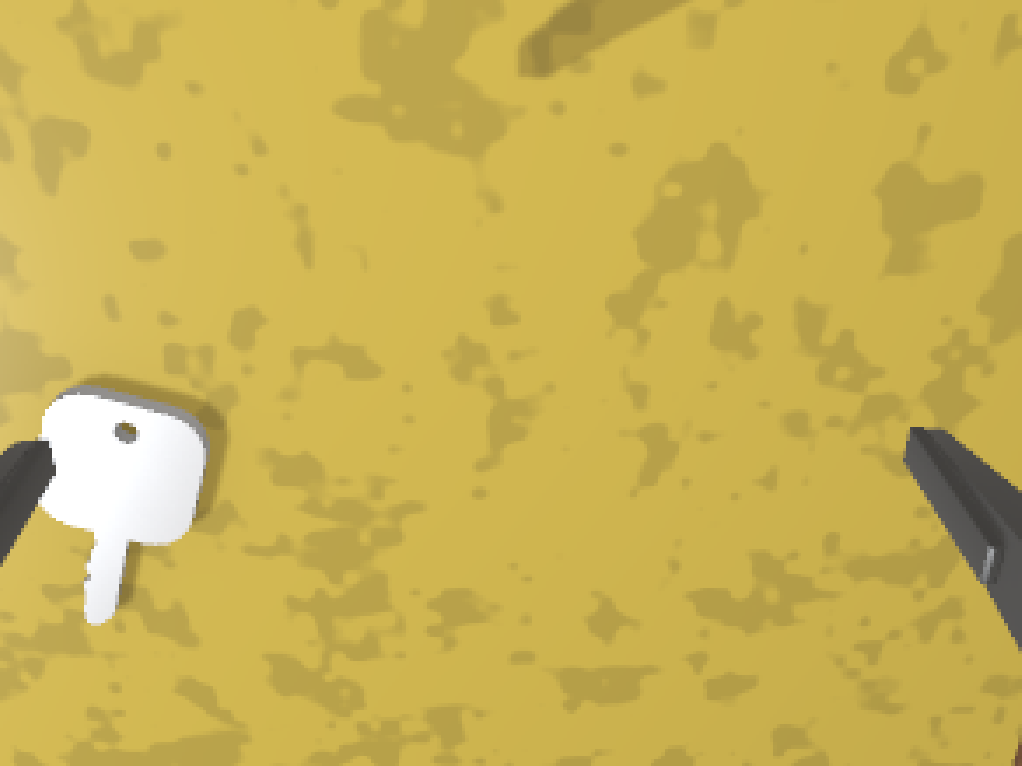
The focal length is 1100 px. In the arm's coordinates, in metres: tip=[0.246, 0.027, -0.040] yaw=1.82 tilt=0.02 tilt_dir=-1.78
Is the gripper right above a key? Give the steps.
Key: at (120, 477)
Where the gripper would land: (482, 282)
Gap right in the picture ≈ -0.060 m
Gap up in the picture ≈ -0.033 m
Picture right, in the arm's axes = (cos(yaw), sin(yaw)) = (cos(1.82), sin(1.82)) = (-0.247, 0.969)
Picture up, in the arm's axes = (-sin(yaw), cos(yaw)) = (-0.969, -0.247)
Move = gap right × picture right + gap up × picture up = -0.060 × (-0.247, 0.969) + (-0.033) × (-0.969, -0.247) = (0.047, -0.050) m
Goal = tip + move = (0.246, 0.027) + (0.047, -0.050) = (0.293, -0.023) m
Length of the move = √(0.047² + (-0.050)²) = 0.069 m
Lined up (within 0.02 m)? 0.069 ≥ 0.02, so no
